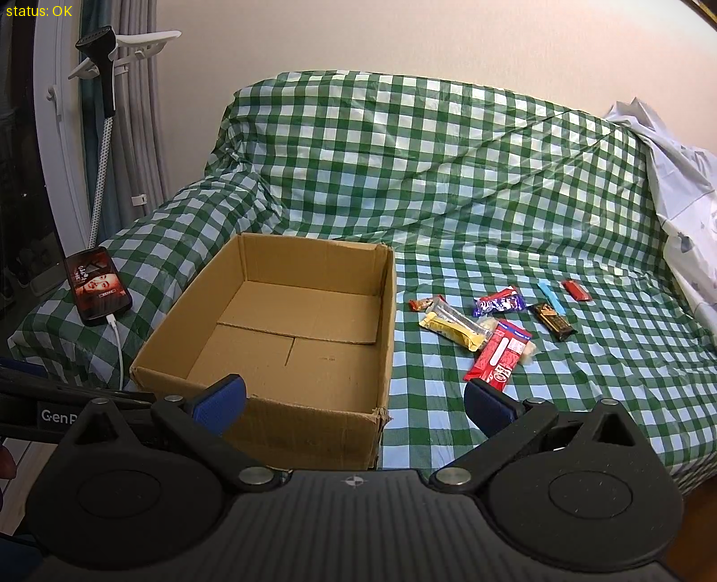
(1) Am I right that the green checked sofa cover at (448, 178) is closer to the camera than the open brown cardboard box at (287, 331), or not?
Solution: No
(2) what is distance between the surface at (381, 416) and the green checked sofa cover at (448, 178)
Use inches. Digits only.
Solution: 25.4
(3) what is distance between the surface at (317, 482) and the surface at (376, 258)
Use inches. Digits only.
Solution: 20.2
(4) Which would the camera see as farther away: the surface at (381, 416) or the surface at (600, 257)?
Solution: surface at (600, 257)
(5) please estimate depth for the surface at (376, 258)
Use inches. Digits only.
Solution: 22.0
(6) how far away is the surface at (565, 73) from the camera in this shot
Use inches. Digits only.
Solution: 26.7
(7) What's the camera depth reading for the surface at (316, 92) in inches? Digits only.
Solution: 27.9
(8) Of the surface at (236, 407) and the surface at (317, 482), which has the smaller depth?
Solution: surface at (317, 482)
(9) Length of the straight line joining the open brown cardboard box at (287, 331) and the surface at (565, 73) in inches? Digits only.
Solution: 41.1
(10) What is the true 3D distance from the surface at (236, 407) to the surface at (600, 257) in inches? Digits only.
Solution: 39.4
